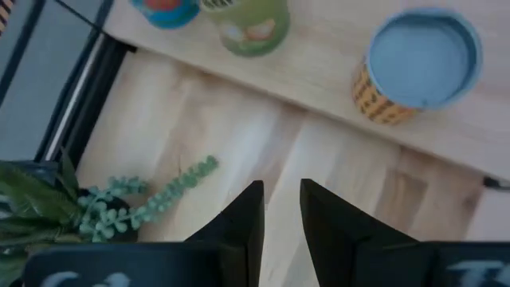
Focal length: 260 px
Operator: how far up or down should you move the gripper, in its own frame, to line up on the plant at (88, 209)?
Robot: You'd move 7cm down.
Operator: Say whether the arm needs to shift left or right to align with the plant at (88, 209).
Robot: Left, no doubt.
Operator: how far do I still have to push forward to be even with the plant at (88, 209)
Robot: The plant at (88, 209): 10cm.
